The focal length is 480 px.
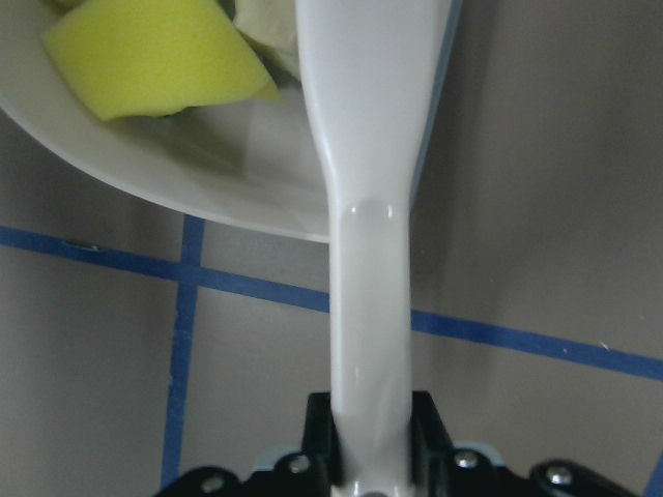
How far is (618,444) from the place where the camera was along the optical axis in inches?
8.77

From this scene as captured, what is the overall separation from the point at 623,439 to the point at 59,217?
0.282m

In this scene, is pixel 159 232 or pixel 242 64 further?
pixel 159 232

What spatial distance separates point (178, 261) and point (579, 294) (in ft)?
0.587

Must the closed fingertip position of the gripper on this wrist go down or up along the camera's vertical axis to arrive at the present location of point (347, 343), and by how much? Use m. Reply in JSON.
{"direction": "up", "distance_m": 0.031}

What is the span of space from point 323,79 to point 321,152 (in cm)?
2.0

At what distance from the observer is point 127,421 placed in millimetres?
253

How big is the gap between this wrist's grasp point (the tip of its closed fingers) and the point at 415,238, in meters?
0.082

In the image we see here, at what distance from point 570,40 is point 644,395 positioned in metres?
0.156

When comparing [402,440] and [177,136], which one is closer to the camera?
[402,440]

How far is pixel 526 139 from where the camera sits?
19.1 cm

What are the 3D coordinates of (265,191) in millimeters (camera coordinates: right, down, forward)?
(-28, -25, 201)

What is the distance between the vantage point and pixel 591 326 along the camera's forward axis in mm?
209

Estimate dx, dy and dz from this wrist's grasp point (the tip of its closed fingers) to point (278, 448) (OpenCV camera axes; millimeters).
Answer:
(-40, 44, 85)

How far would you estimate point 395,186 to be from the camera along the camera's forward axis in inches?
5.44

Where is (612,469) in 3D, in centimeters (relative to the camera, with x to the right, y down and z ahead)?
(13.3, 10.4, 22.6)

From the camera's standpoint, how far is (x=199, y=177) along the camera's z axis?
20.1 centimetres

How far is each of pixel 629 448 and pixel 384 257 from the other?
17.4 centimetres

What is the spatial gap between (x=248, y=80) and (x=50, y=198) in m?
0.114

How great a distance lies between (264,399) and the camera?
0.784 ft

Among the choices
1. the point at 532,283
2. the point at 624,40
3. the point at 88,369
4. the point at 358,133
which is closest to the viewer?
the point at 358,133

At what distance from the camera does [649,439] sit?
0.220 meters

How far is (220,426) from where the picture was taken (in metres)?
0.246

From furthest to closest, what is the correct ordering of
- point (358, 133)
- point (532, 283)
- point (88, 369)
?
point (88, 369) > point (532, 283) > point (358, 133)

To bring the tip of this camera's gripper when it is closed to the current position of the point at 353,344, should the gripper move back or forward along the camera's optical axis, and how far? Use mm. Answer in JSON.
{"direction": "back", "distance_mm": 23}

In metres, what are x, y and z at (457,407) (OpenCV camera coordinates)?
(0.059, 0.074, 0.227)

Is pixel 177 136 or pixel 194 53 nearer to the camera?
pixel 194 53
